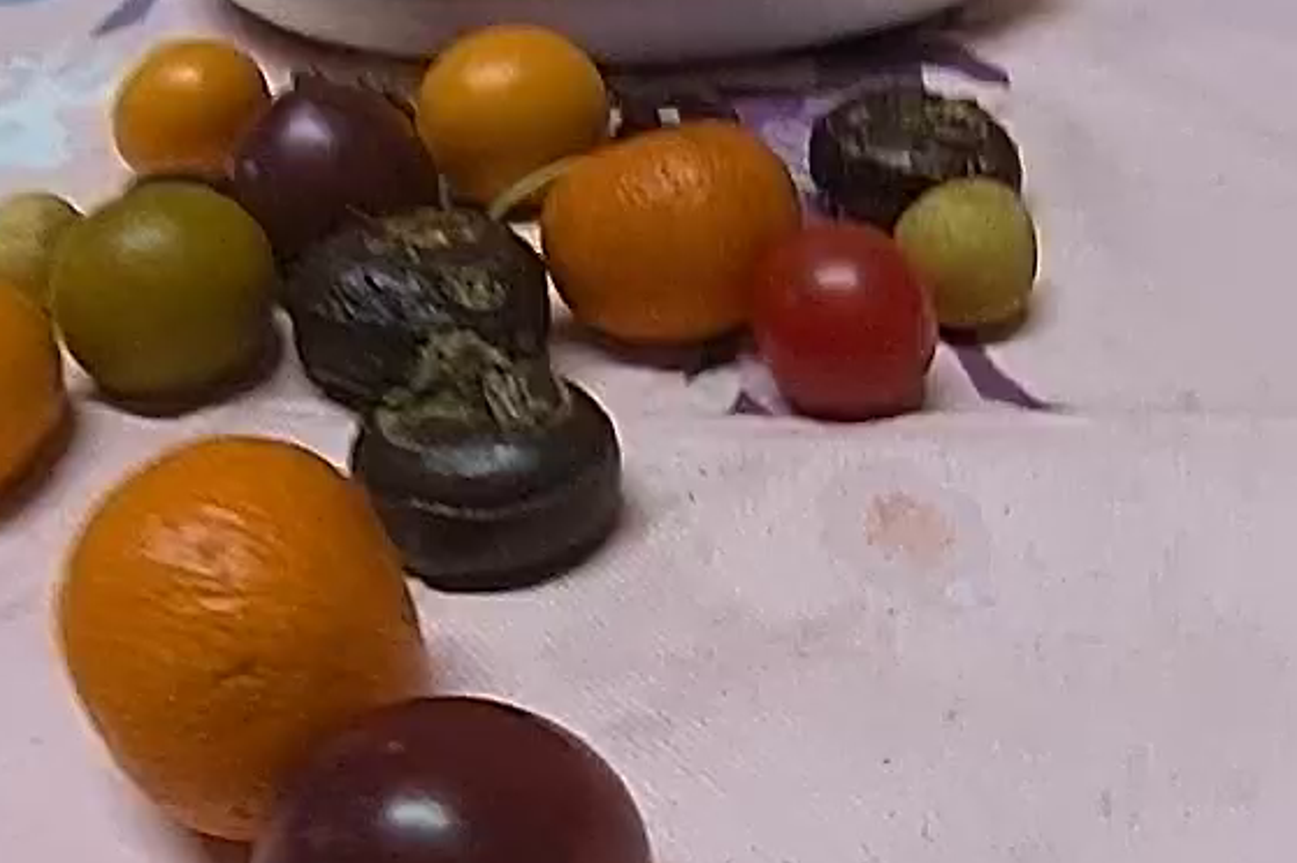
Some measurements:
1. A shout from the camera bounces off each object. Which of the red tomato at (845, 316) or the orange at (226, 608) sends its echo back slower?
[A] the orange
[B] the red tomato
B
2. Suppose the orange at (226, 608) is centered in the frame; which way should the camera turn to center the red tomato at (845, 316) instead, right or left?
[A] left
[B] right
B
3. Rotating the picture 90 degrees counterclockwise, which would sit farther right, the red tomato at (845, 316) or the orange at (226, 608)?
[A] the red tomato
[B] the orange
B
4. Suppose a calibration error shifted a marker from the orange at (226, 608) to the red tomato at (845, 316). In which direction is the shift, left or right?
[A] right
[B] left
A
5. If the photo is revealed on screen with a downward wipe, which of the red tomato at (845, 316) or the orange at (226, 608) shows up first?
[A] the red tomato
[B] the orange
A
